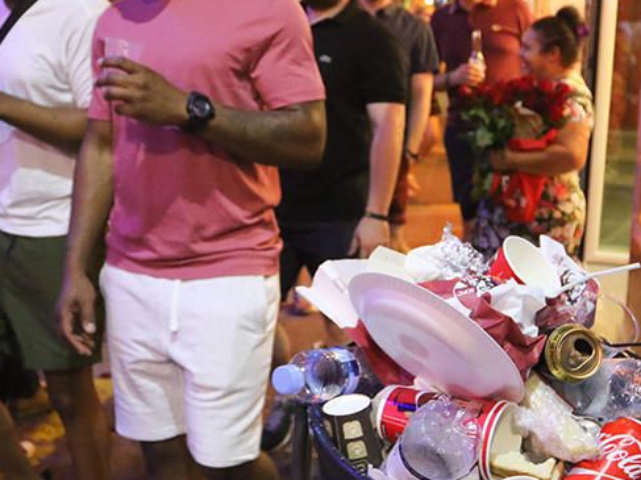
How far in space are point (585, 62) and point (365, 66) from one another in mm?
4673

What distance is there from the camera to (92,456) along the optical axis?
10.9ft

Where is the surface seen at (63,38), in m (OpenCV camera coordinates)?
(-0.84, -0.66, 3.06)

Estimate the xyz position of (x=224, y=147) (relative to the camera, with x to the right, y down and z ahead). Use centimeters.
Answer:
(-25, -24, 250)

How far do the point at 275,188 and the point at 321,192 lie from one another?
1.34 metres

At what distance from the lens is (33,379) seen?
490cm

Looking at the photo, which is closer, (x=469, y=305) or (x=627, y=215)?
(x=469, y=305)

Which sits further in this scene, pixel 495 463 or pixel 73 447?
pixel 73 447

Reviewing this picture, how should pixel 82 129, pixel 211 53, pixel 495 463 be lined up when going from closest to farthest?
pixel 495 463 → pixel 211 53 → pixel 82 129

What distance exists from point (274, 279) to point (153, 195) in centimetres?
45

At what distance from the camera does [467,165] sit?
6317 mm

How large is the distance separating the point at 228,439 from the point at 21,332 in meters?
0.92

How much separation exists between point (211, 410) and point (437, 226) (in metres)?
7.04

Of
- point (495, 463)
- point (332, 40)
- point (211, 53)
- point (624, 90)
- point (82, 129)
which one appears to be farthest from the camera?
point (624, 90)

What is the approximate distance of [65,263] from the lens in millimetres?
2868

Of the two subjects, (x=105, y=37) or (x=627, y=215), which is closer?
(x=105, y=37)

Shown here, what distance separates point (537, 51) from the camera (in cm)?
482

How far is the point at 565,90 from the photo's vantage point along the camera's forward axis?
182 inches

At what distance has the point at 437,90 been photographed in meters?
6.91

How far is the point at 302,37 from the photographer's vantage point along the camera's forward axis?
8.50ft

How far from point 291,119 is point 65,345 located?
46.6 inches

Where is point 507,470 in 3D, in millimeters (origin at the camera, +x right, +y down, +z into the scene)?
(324, 401, 1699)

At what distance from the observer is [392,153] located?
4.18 m
